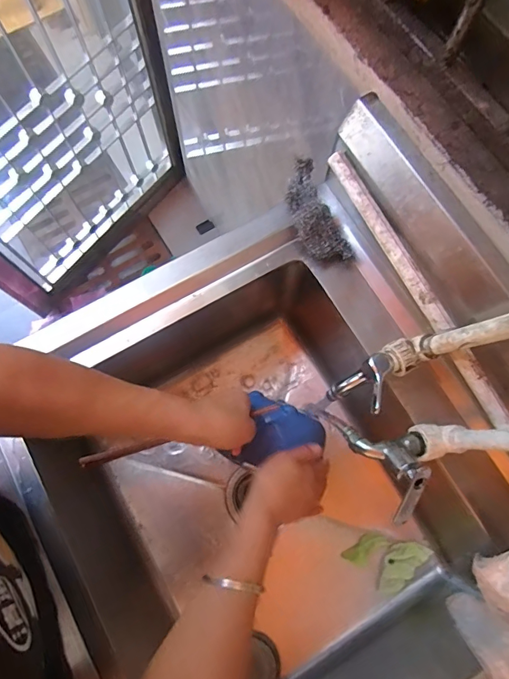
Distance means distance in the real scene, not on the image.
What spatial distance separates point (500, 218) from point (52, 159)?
0.964m

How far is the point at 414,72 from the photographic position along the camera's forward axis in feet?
1.597

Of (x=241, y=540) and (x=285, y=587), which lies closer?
(x=241, y=540)

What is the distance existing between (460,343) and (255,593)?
30.8 cm

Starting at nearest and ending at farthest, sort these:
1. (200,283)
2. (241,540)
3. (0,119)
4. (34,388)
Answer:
(34,388), (241,540), (200,283), (0,119)

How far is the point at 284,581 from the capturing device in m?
0.653

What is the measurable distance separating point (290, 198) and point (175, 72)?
797 mm

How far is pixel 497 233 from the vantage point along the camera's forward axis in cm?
44.7

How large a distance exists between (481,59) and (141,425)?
1.755 ft

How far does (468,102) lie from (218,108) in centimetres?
97.0

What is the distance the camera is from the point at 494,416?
43.0cm

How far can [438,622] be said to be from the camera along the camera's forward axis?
0.562 metres

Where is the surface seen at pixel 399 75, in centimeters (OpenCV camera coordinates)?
(16.7, -30.5, 49.2)

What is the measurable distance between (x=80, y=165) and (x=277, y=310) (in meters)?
0.710

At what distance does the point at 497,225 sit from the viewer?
0.450 metres

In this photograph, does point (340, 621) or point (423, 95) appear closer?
point (423, 95)

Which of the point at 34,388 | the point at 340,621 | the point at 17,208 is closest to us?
the point at 34,388

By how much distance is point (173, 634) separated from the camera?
0.359m

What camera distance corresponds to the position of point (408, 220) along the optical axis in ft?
1.506

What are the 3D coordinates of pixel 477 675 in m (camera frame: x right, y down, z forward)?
(0.236, 0.355, 0.432)

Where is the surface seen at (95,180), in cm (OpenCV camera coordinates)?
(-56.2, -56.1, 149.0)

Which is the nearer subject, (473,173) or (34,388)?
(34,388)

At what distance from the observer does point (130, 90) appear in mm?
1055
